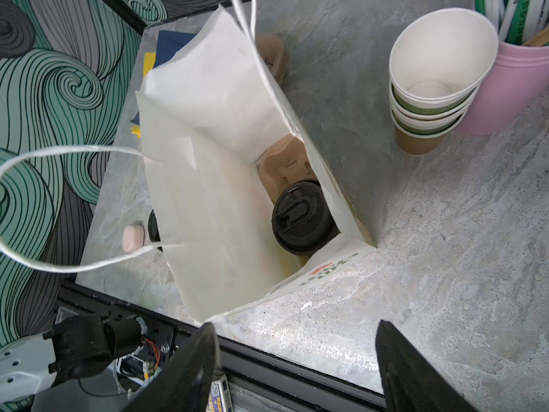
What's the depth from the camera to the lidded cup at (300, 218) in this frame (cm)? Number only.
26.5
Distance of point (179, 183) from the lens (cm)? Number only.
22.2
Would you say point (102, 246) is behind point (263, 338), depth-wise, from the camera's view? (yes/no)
yes
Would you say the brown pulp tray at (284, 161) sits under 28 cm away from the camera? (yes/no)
no
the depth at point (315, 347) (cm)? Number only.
36.4
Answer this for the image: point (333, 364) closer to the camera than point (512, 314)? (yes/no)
no
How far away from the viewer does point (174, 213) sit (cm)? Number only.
20.1
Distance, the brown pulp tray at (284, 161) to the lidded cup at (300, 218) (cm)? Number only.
17.2
